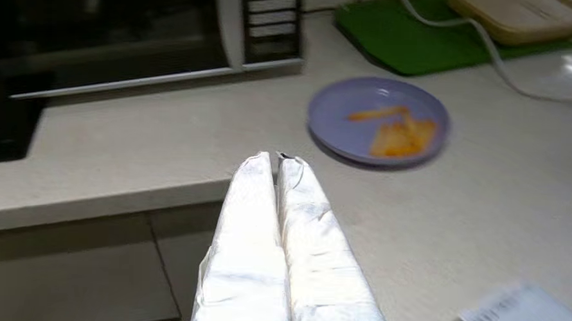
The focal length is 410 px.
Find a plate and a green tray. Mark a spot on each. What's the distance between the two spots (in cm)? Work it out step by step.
Plate: at (364, 94), depth ≈ 65.6 cm
Green tray: at (419, 49), depth ≈ 75.5 cm
Offset across the image ≈ 17.0 cm
Depth offset = 75.5 - 65.6 = 9.9 cm
Total distance = √(offset across the image² + depth offset²) = √(17.0² + 9.9²) = 19.7 cm
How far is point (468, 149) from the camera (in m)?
0.56
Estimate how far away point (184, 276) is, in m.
0.72
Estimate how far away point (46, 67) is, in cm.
64.3
